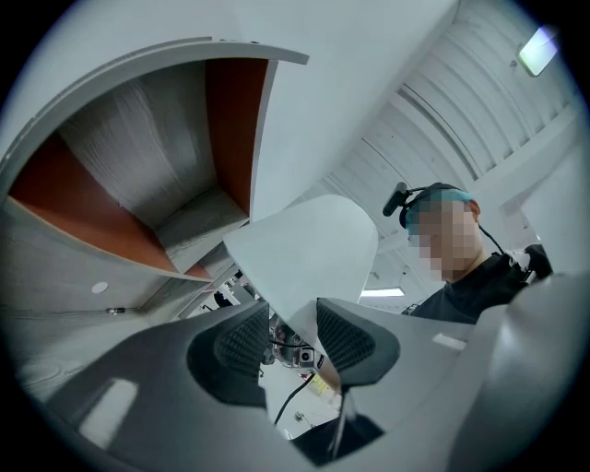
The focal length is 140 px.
Question: Point (389, 170) is it farther from camera than point (186, 230)? Format: JSON
Answer: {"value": true}

Question: Next, the distance between point (186, 230) and point (212, 277). Use centimetres. Format: JSON
Answer: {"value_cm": 31.8}

Question: Is the distance from the camera to point (416, 155) greater than the distance to point (346, 182)? Format: JSON
Answer: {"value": false}

